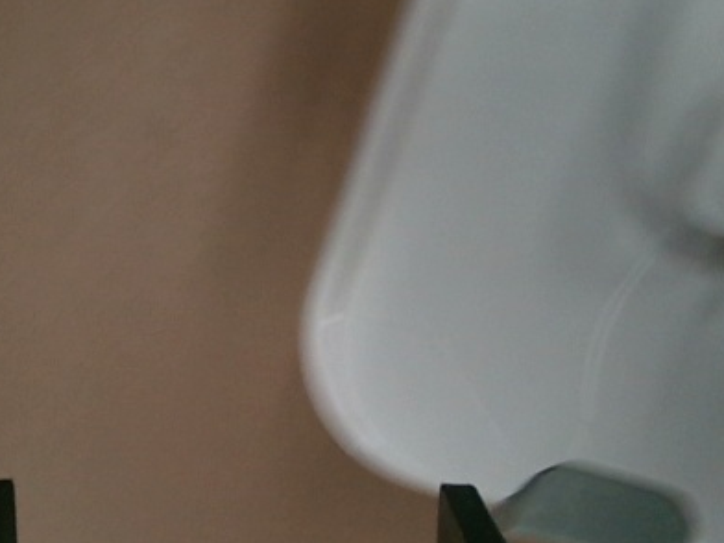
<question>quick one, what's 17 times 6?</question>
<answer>102</answer>
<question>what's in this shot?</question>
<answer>A blurry close-up of a smooth white object with a rounded corner on a brown surface, with dark and grey-green parts at the bottom edge.</answer>
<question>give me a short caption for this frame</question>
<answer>Rounded white corner on brown, out of focus</answer>
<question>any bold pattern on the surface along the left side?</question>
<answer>no, plain and faintly grainy</answer>
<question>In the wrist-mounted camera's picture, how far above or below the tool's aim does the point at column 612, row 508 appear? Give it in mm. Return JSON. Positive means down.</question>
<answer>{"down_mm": 39}</answer>
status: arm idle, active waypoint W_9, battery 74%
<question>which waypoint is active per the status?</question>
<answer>W_9</answer>
